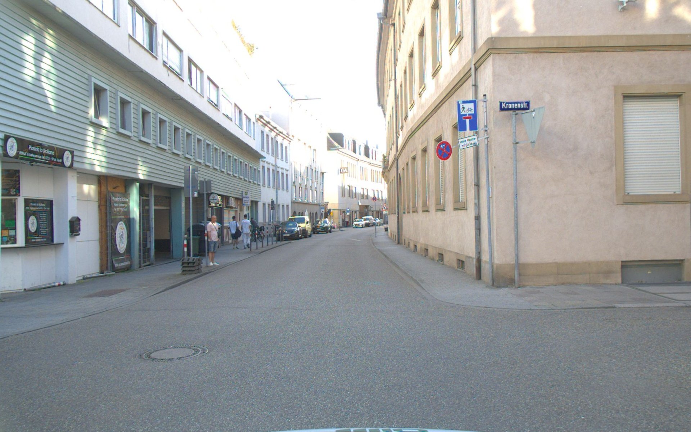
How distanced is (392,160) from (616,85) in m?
27.5

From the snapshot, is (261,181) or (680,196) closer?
(680,196)

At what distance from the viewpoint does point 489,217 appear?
1285cm

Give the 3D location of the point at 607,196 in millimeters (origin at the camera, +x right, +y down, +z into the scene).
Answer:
(5433, -322, 12330)

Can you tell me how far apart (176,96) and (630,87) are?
54.9 feet

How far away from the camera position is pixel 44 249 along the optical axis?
48.3ft

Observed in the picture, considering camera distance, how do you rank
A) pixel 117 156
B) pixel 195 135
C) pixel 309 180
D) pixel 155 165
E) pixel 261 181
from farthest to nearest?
pixel 309 180 > pixel 261 181 > pixel 195 135 > pixel 155 165 > pixel 117 156

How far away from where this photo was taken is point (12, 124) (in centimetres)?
1237

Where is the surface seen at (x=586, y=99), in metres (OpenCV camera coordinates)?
(4.97, -2.26, 12.28)

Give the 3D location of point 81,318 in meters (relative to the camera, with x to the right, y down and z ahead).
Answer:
(-4.55, 1.70, 9.80)

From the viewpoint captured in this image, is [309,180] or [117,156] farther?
[309,180]

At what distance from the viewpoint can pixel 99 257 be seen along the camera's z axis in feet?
59.4

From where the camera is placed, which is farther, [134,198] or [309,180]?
[309,180]

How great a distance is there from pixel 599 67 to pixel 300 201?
185ft

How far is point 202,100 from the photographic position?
30.1 m

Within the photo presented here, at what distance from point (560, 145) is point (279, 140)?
47820 millimetres

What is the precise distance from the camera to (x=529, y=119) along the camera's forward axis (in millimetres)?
11612

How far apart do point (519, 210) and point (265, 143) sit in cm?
4126

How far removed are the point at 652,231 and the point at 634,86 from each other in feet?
9.69

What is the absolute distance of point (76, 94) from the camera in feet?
50.7

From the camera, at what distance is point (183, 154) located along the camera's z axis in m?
25.3

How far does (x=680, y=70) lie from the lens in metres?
12.4

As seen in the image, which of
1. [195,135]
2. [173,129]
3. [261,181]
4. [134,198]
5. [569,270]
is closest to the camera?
[569,270]
